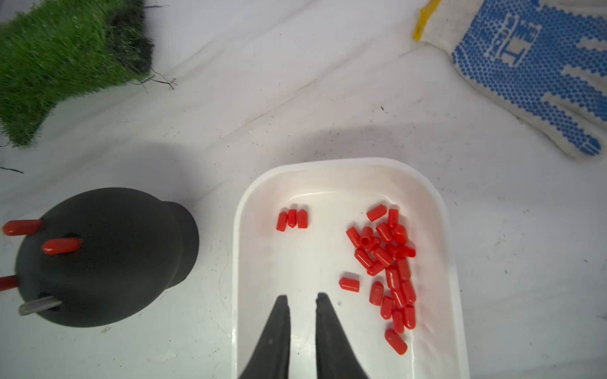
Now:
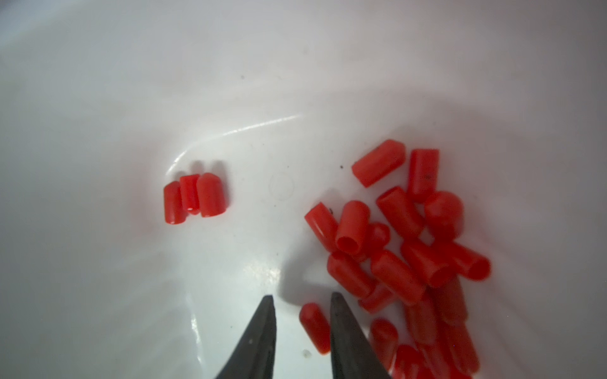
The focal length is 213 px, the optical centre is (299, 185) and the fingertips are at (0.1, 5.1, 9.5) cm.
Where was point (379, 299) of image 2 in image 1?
[376, 268]
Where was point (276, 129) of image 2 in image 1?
[332, 195]
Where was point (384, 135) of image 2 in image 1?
[378, 202]
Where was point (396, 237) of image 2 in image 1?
[383, 242]
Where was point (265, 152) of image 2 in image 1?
[327, 203]
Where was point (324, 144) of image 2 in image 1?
[355, 203]
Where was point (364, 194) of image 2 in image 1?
[371, 224]
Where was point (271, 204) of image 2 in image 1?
[329, 225]
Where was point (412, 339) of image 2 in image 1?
[390, 287]
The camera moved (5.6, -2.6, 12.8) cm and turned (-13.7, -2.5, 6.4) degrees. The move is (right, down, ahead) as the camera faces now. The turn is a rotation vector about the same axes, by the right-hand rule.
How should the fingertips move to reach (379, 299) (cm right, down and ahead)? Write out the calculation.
Same point in image 1: (376, 268)
Lens distortion: small
With the camera's turn undone = (376, 268) rotated by (13.7, 2.5, -6.4) degrees = (388, 205)
Parallax in y = 205 - 299 = -94 px
Pixels from centre = 205 - 185 = 20 px
Depth = (focal length × move down - pixels from centre × move ahead) / parallax = (213 × (-2.6) - 20 × 12.8) / (-94) = (-553.8 - 256) / (-94) = -809.8 / (-94) = 8.6 cm
Right of the camera ≈ 3.2 cm
Down from the camera ≈ 4.3 cm
Offset = (right, down, depth) - fingertips = (3.2, 4.3, 8.6) - (0.1, 5.1, 9.5) = (3.1, -0.8, -0.9) cm
Between the fingers? maybe
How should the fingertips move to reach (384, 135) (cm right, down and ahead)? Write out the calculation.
Same point in image 1: (378, 202)
Lens distortion: small
With the camera's turn undone = (378, 202) rotated by (13.7, 2.5, -6.4) degrees = (389, 141)
Parallax in y = 141 - 135 = 6 px, too small to triangulate
Depth ≈ 8.2 cm
Right of the camera = (x - centre x) × depth / focal length = (384 - 299) × 8.2 / 213 = 3.3 cm
Down from the camera = (y - centre y) × depth / focal length = (135 - 185) × 8.2 / 213 = -1.9 cm
Offset = (right, down, depth) - fingertips = (3.3, -1.9, 8.2) - (0.1, 5.1, 9.5) = (3.2, -7.0, -1.3) cm
Between the fingers? no
